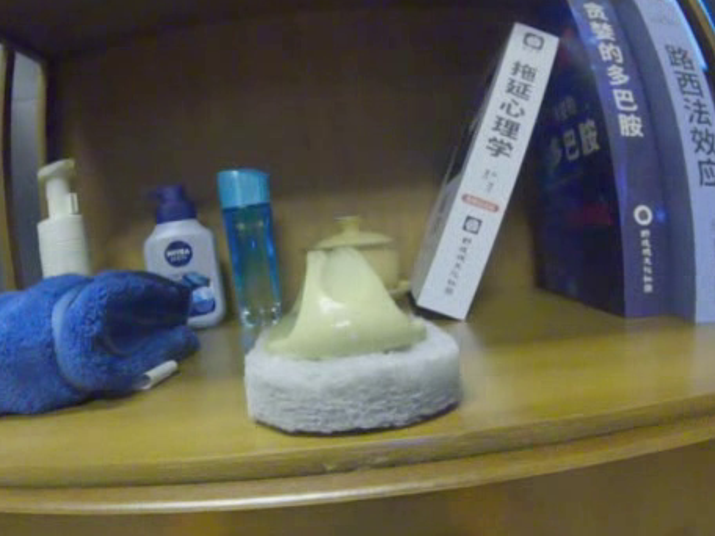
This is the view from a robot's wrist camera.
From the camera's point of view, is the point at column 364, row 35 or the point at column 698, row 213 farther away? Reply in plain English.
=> The point at column 364, row 35 is more distant.
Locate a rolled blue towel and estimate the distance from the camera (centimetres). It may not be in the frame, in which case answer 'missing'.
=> column 19, row 348, 18.4 cm
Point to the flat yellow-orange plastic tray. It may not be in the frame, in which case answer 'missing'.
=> missing
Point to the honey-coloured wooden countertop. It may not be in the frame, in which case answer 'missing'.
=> column 584, row 403
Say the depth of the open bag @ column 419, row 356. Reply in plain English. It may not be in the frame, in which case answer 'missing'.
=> missing
